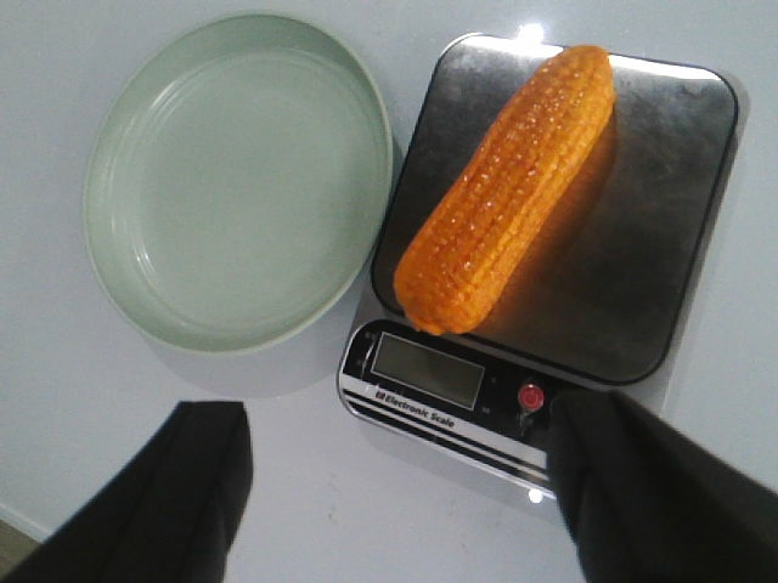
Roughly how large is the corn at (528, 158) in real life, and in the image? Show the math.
Real span ~ 13.8 cm
Edges: (416, 327), (602, 49)
Span in the image = sqrt((602 - 416)**2 + (327 - 49)**2) = 334 px
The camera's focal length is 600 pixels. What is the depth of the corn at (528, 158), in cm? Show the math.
Depth = focal length * real span / span in the image = 600 * 13.8 / 334 = 24.8 cm
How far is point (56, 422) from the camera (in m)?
0.39
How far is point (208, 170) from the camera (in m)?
0.37
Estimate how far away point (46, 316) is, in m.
0.40
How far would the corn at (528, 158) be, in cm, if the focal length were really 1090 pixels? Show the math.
Depth = focal length * real span / span in the image = 1090 * 13.8 / 334 = 45.0 cm
